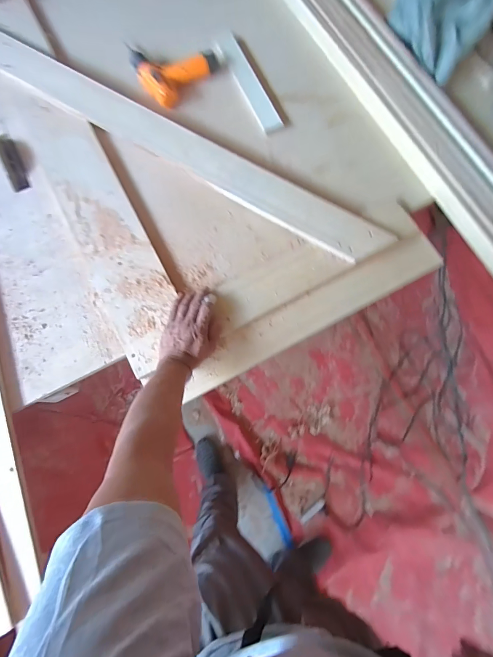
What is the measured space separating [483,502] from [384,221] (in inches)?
52.49

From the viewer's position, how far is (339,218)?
0.710 metres

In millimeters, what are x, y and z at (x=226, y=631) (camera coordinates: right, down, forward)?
(-29, 447, 504)

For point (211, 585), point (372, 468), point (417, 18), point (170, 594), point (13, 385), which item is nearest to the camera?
point (170, 594)

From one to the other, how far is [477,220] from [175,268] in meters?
0.694

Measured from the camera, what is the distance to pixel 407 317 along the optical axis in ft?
4.981

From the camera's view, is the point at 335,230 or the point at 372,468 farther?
the point at 372,468

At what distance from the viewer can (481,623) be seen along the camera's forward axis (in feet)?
3.975

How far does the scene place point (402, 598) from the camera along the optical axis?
4.121 feet

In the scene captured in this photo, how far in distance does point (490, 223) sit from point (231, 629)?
914 mm

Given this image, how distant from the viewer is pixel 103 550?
24.7 cm

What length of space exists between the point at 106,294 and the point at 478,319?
1.541 m

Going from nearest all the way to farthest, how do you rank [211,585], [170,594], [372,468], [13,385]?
1. [170,594]
2. [211,585]
3. [13,385]
4. [372,468]

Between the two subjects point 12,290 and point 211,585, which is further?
point 12,290

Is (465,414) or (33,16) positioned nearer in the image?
(33,16)

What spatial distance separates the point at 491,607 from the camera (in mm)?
1225

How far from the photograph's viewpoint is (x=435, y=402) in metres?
1.430

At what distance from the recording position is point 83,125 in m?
0.788

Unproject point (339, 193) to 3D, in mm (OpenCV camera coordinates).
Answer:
(225, -330, 782)

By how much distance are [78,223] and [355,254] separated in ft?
2.069

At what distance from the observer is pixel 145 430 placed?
0.405 metres

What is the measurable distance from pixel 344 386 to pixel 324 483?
403 millimetres

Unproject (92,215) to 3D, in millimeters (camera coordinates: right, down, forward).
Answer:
(-355, -264, 750)
